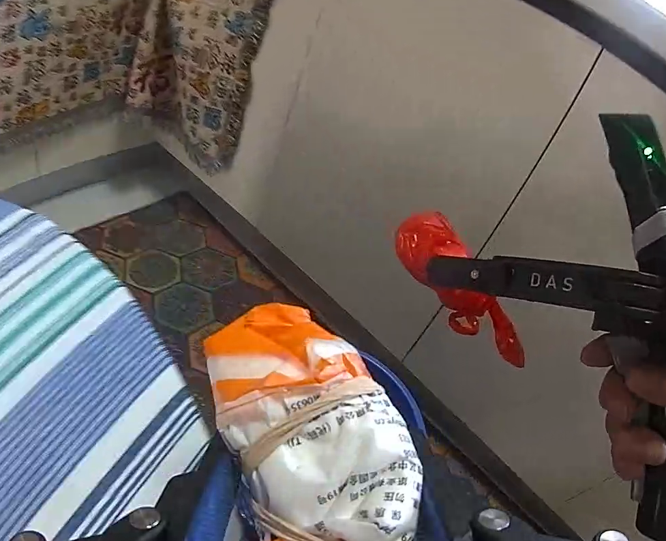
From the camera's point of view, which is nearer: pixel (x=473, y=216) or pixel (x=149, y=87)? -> Pixel (x=473, y=216)
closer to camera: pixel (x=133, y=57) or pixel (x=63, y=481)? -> Pixel (x=63, y=481)
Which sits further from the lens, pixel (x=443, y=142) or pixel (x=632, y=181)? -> Pixel (x=443, y=142)
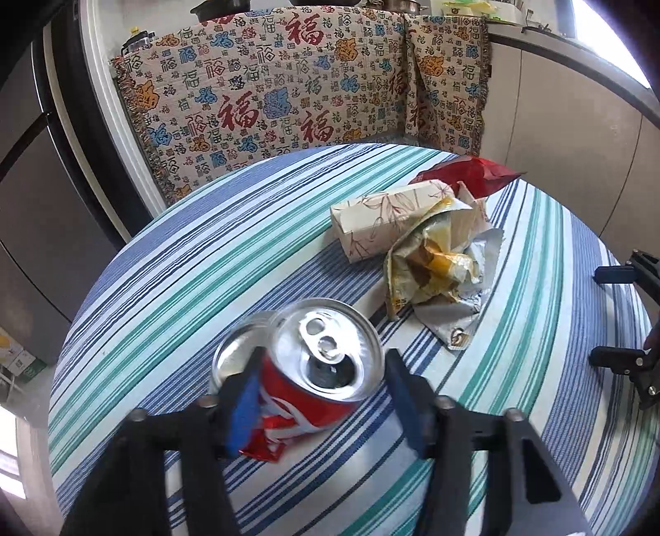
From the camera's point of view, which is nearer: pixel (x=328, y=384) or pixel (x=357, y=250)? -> Pixel (x=328, y=384)
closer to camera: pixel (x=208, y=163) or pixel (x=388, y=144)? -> Pixel (x=388, y=144)
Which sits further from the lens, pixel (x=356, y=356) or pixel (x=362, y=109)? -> Pixel (x=362, y=109)
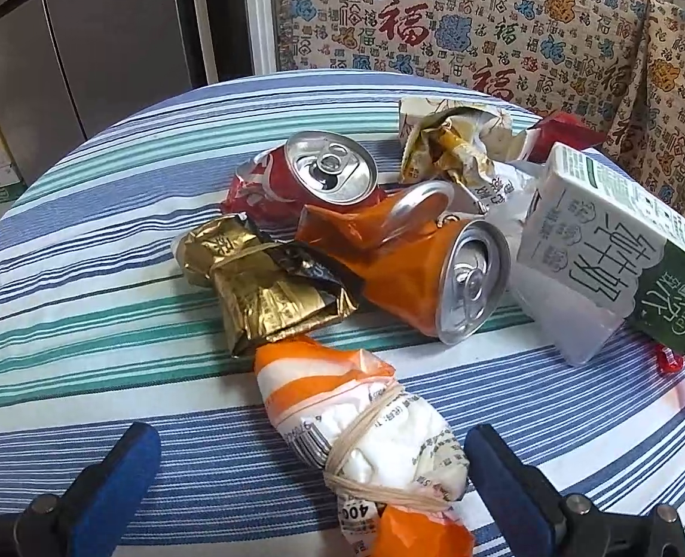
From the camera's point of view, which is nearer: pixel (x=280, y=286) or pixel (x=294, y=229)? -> Pixel (x=280, y=286)
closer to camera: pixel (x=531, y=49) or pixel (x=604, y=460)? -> Pixel (x=604, y=460)
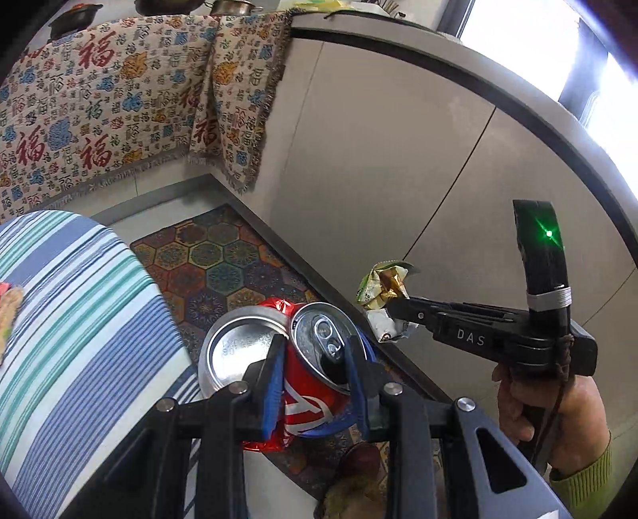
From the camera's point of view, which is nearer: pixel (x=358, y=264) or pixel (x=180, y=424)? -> Pixel (x=180, y=424)
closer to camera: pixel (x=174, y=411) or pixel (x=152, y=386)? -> Pixel (x=174, y=411)
